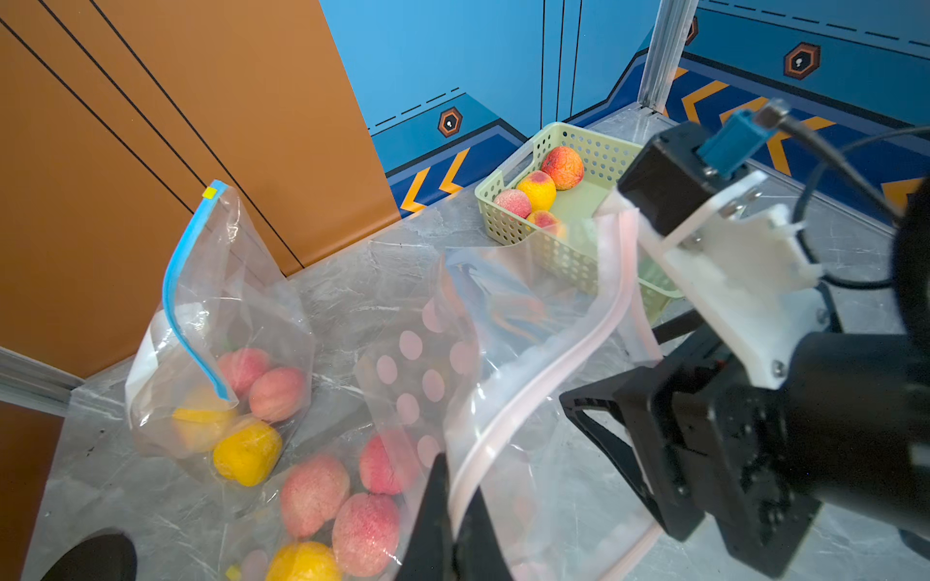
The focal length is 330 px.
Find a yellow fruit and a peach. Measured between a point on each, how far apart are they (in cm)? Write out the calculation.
Yellow fruit: at (305, 561), depth ≈ 28.9 cm
Peach: at (563, 166), depth ≈ 52.4 cm
Difference in the image plane ≈ 51.2 cm
Depth difference = 52.4 − 28.9 = 23.5 cm
Distance = √(difference in the image plane² + depth difference²) = √(51.2² + 23.5²) = 56.3 cm
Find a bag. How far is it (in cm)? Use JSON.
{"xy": [218, 382], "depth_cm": 25.7}
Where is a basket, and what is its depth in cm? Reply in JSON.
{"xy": [608, 154], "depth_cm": 51.0}
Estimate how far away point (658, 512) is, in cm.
14.3
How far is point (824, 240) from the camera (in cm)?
43.0
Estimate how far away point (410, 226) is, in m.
0.591
